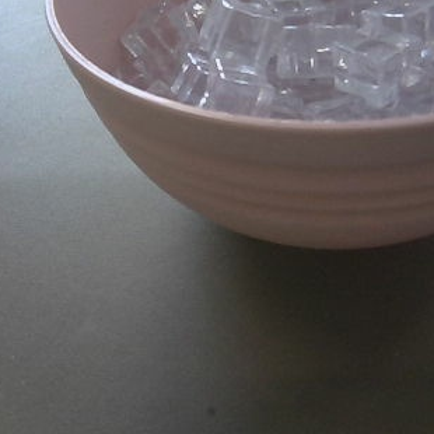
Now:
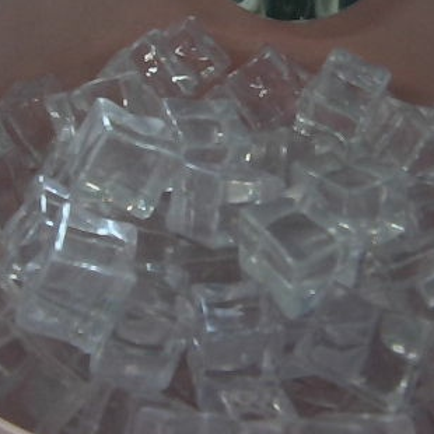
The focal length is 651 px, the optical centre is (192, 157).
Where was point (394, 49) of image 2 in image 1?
out of view
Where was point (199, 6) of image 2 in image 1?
out of view
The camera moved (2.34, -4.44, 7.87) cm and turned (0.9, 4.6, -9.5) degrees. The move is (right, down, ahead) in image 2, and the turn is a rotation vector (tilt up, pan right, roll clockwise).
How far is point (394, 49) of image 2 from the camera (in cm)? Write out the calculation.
Match in image 1: out of view, so can't triangulate
Depth by eye: about 22.1 cm
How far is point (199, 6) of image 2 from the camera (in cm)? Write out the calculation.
Match in image 1: out of view, so can't triangulate
Depth by eye: about 24.2 cm
